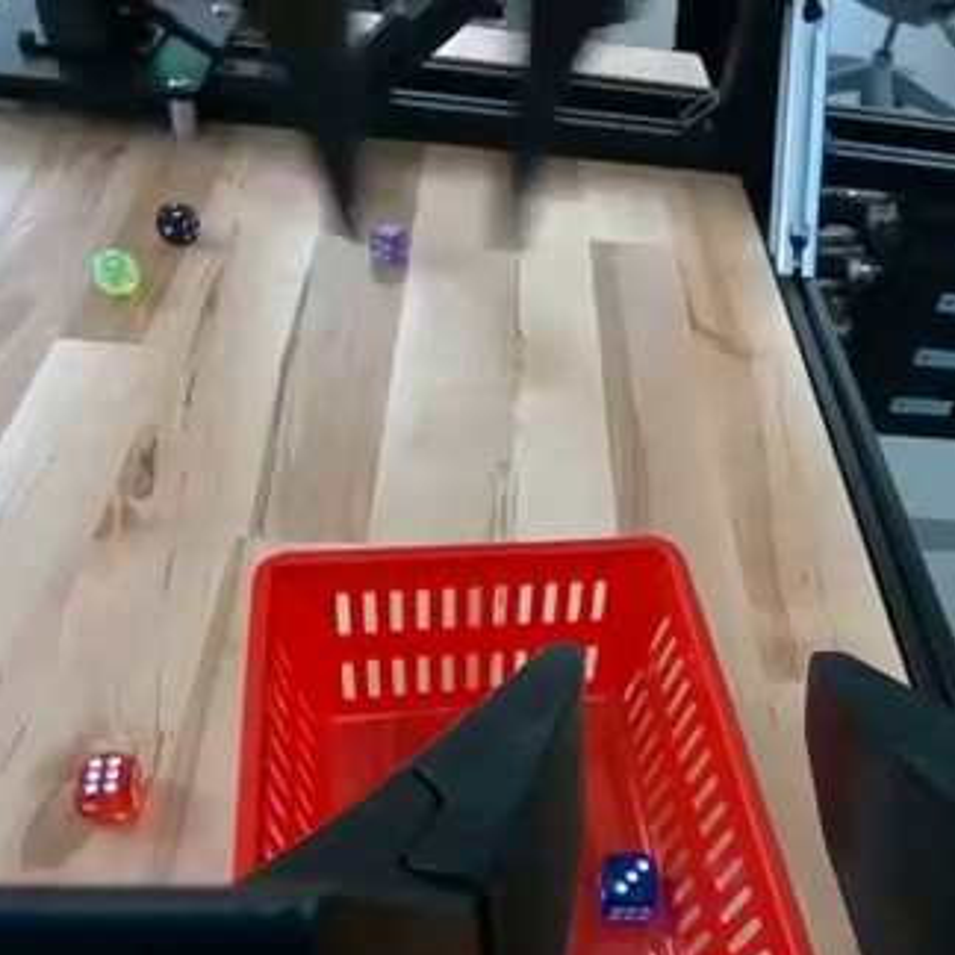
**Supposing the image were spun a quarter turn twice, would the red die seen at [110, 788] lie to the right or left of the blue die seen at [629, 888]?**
right

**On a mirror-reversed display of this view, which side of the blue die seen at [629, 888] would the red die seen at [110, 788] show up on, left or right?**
right

